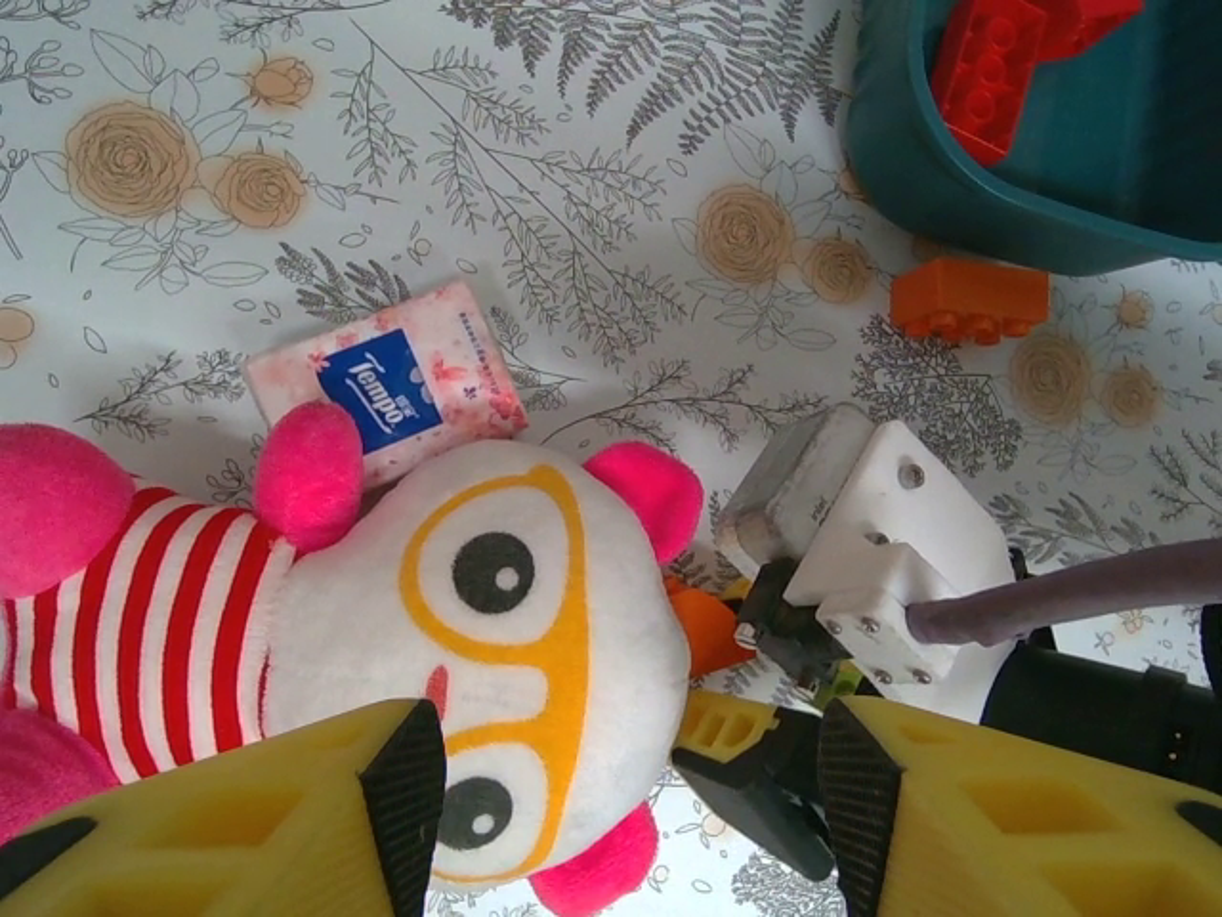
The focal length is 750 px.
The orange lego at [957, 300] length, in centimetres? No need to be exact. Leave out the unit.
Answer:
6
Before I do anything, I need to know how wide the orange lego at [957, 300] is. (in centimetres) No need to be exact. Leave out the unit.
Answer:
3
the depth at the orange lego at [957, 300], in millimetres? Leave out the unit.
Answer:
271
